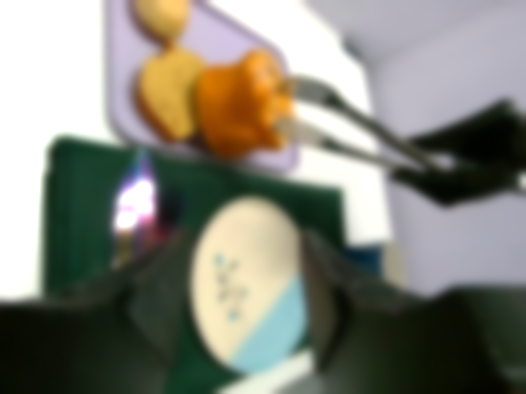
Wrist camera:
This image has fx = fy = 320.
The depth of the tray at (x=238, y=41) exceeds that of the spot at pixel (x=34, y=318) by forty-four centimetres.
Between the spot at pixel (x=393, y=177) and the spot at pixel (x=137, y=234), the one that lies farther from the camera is the spot at pixel (x=393, y=177).
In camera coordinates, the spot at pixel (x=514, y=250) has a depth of sixty-eight centimetres.
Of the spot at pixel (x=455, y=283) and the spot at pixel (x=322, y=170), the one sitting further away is the spot at pixel (x=455, y=283).
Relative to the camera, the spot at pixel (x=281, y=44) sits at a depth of fifty-eight centimetres.
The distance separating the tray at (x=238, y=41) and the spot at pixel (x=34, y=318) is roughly fifty-one centimetres.
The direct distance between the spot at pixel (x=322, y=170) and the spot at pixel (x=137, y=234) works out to thirty-nine centimetres.
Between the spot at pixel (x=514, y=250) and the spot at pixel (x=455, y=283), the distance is fourteen centimetres.
